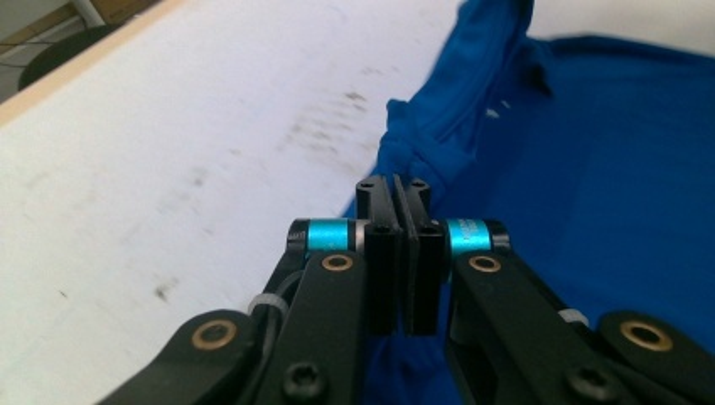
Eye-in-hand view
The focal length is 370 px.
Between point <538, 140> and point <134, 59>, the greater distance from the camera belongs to point <134, 59>.
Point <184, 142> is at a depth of 266 millimetres.
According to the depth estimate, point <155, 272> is 204 millimetres from the camera.
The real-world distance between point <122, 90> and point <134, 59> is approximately 48 millimetres.
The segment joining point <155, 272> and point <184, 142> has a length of 105 millimetres.
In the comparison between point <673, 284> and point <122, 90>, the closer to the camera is point <673, 284>.
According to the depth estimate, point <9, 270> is 216 millimetres from the camera.
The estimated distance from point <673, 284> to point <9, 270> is 354 millimetres.
